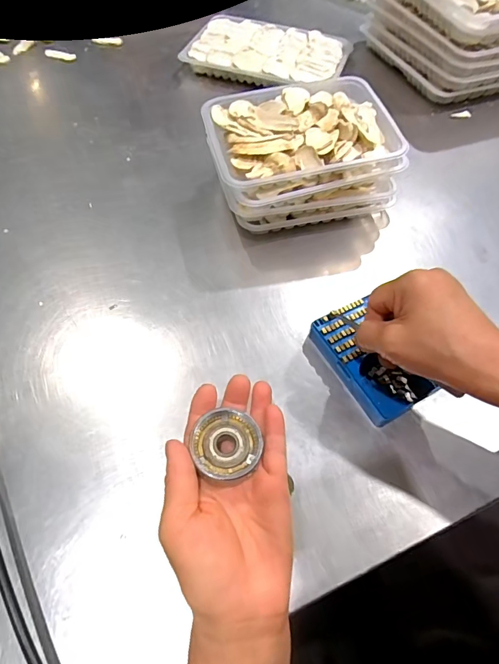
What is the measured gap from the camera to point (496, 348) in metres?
0.248

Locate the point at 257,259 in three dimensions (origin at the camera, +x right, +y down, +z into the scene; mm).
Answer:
(9, -76, 426)

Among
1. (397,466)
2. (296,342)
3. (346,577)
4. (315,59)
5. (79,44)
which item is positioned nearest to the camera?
(346,577)

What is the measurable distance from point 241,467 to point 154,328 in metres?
0.168

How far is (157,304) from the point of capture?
39.4 cm

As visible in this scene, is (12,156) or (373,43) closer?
(12,156)

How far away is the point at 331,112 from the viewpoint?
41.5 centimetres

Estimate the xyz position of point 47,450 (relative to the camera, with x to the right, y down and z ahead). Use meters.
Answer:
(-0.158, 0.093, 0.318)

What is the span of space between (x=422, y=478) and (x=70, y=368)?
0.303 m

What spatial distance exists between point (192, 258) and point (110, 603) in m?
0.303

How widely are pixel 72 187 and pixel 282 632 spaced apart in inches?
18.62

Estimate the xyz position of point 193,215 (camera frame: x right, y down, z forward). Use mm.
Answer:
(-63, -130, 455)

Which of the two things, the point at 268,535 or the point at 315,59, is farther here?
the point at 315,59

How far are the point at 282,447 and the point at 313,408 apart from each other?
0.067 metres

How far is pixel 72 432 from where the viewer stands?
32.6 cm

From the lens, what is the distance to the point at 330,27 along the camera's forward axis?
2.265ft

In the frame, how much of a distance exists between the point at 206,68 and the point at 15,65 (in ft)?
0.944

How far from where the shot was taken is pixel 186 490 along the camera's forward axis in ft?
0.818

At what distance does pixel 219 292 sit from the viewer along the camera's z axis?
0.402m

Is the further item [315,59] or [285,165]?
[315,59]

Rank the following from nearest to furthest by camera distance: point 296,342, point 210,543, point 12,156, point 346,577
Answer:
1. point 210,543
2. point 346,577
3. point 296,342
4. point 12,156

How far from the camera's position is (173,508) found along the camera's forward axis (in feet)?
0.796

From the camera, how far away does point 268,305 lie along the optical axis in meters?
0.395
